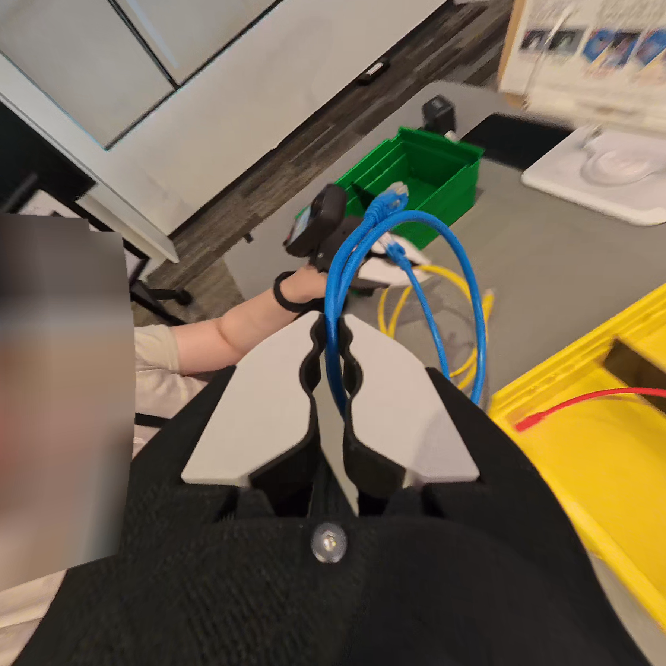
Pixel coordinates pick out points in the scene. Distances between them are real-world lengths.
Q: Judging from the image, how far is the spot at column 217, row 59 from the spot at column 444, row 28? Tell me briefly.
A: Around 1.93 m, point to point.
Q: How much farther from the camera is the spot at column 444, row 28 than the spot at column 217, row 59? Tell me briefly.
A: Looks like 0.35 m.
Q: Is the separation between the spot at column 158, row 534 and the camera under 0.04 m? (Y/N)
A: N
